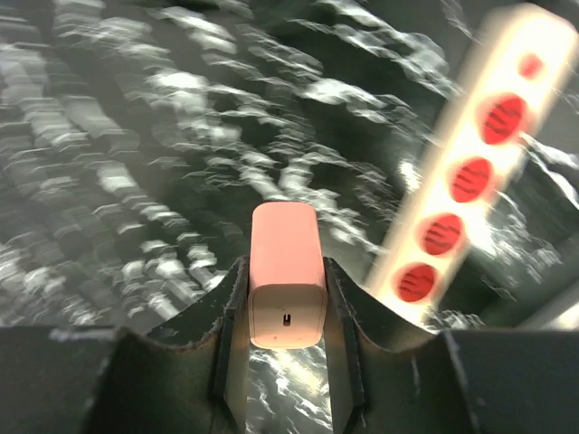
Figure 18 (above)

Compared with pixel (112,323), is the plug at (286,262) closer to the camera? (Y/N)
Y
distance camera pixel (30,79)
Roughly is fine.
That's 15 inches.
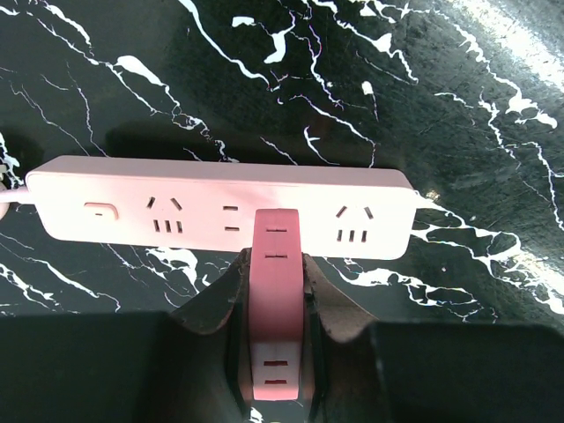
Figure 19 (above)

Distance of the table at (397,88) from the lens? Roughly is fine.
Close to 7 inches.
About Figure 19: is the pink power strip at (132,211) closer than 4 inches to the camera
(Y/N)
N
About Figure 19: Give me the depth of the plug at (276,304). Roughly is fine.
Estimated at 4 inches.
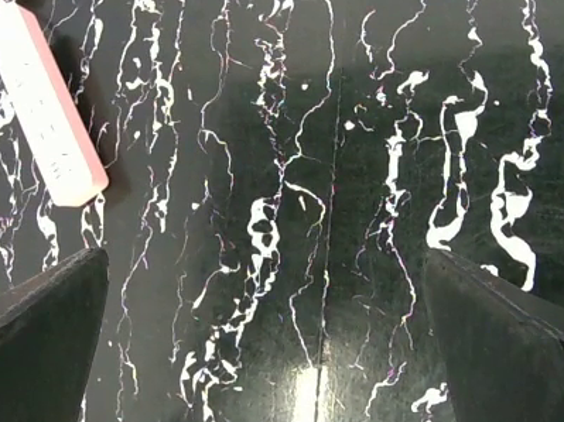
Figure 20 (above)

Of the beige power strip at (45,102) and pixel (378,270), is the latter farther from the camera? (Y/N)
N
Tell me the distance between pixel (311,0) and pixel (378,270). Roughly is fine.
roughly 8 inches
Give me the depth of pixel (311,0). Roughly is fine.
Around 17 inches.
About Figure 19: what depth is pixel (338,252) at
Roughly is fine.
7 inches, roughly.
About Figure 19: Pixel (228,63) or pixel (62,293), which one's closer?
That's pixel (228,63).
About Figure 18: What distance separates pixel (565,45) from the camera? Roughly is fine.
9 inches or so.
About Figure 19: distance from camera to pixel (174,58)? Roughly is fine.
7 inches, roughly.
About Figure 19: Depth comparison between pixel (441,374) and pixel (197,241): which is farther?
That would be pixel (197,241).
